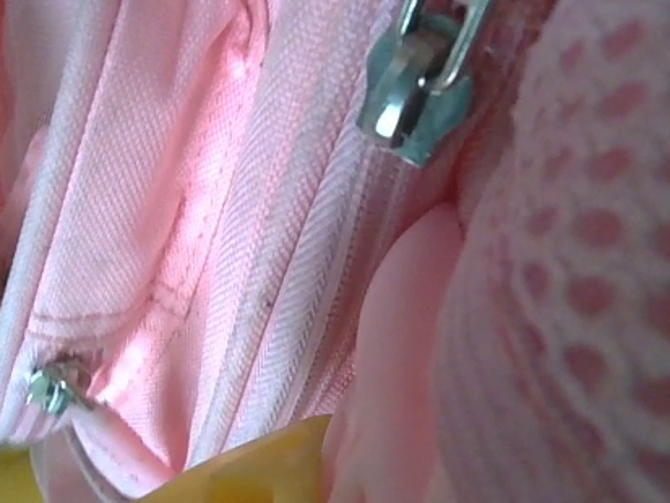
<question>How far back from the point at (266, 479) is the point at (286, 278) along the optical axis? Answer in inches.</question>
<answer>About 1.5 inches.</answer>
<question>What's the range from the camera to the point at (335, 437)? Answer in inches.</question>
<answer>Somewhere near 3.2 inches.</answer>
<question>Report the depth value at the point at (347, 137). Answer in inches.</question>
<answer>The camera is 3.8 inches from the point at (347, 137).</answer>
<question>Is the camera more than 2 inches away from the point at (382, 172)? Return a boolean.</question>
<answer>true</answer>
